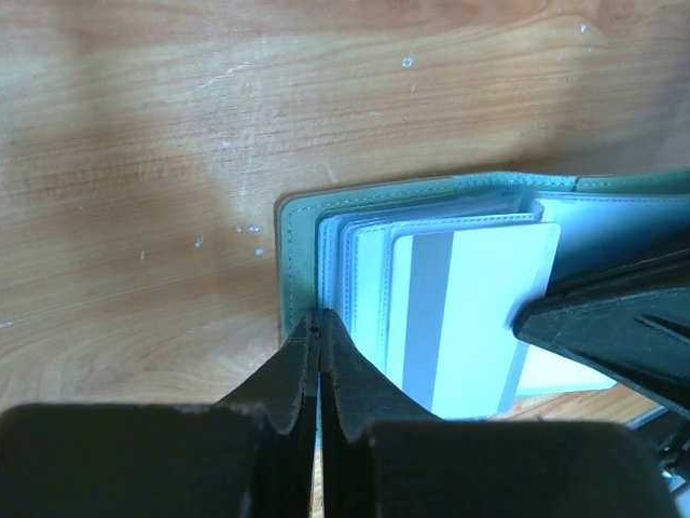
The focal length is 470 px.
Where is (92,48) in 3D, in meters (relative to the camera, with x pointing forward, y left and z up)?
(0.094, 0.053, 0.044)

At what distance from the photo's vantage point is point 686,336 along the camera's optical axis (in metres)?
0.150

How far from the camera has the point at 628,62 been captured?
0.570 ft

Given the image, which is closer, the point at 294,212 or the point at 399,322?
the point at 294,212

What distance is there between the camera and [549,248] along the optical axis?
5.99 inches

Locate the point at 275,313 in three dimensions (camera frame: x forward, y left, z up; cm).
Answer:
(14.7, 2.2, -1.7)

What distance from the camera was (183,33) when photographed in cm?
10.1

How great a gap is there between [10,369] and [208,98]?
0.085 meters

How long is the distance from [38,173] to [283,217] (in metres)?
0.061

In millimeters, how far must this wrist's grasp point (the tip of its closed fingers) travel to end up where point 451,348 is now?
50

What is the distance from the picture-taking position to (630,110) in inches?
7.33

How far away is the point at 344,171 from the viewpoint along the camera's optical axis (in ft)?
0.446

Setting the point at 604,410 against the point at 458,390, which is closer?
the point at 458,390

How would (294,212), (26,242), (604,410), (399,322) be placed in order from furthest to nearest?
(604,410) → (399,322) → (294,212) → (26,242)

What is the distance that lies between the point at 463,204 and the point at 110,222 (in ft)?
0.340

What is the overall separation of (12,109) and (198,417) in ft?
0.305

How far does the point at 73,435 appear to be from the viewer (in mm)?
31

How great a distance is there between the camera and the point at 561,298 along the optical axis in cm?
15.7

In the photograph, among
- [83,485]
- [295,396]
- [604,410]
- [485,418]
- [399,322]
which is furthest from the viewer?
[604,410]

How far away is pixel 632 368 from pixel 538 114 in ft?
0.305

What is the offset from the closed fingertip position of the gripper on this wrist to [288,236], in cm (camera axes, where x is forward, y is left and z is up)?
(-1.3, 0.8, 2.5)

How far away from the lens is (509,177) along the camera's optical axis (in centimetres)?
16.2

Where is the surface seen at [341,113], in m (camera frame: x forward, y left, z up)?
(0.128, 0.001, 0.040)

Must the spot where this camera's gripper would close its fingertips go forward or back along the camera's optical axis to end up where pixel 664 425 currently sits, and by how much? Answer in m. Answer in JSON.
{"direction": "forward", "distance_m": 0.211}

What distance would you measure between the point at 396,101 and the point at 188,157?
61 millimetres

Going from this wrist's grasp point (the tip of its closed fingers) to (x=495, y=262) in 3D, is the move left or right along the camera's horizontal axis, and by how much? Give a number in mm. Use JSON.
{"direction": "right", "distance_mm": 56}

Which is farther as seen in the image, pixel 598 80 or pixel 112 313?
pixel 598 80
